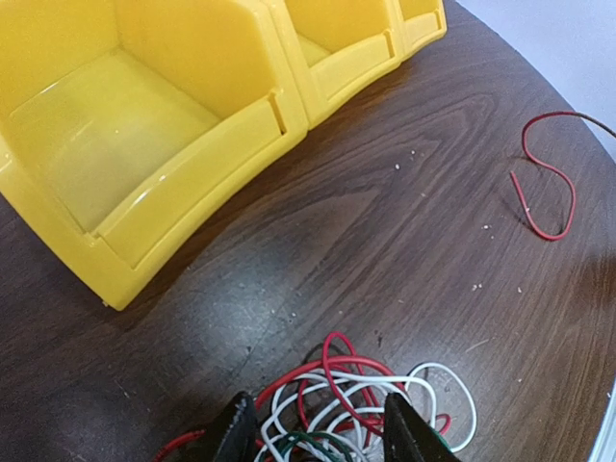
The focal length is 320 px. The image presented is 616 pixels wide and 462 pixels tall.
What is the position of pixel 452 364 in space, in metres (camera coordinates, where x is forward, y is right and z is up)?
(0.156, 0.074, -0.066)

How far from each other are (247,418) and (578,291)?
0.902 feet

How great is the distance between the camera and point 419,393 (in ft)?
0.474

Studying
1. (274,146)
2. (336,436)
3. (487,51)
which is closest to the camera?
(336,436)

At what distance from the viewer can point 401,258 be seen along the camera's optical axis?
173 millimetres

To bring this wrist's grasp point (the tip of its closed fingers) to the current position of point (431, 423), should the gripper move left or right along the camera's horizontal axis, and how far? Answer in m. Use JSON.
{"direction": "right", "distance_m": 0.057}

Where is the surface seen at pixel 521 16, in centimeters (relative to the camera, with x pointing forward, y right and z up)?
(40.1, 36.5, 39.8)

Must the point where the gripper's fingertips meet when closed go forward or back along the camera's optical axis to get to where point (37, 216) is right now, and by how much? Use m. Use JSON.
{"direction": "back", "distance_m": 0.022}

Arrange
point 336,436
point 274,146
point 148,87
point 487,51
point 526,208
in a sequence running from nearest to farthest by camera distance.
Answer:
point 336,436 < point 274,146 < point 148,87 < point 526,208 < point 487,51

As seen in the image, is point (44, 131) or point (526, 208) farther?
point (526, 208)

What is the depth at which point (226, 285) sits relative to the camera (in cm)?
14.2

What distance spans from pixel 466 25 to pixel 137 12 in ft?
1.495

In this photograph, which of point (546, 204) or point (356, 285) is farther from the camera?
point (546, 204)

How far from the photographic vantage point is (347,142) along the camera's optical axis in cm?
19.8

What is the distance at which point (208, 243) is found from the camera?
14.8cm

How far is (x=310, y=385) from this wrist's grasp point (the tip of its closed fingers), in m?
0.042

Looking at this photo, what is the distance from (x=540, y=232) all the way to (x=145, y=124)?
29.2cm

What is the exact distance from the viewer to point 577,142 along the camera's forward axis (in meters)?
0.337

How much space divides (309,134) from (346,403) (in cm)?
15.2

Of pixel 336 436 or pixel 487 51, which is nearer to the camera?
pixel 336 436

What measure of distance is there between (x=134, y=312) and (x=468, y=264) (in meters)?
0.185

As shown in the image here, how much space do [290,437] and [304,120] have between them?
14.1 cm

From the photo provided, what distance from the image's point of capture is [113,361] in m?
0.114

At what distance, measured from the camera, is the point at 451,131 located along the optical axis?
0.779 ft

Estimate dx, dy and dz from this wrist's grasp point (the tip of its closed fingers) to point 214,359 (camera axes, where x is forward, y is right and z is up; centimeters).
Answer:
(3.4, -4.4, 0.2)

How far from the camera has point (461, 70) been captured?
0.296 metres

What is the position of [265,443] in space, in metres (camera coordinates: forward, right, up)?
(0.113, -0.021, -0.082)
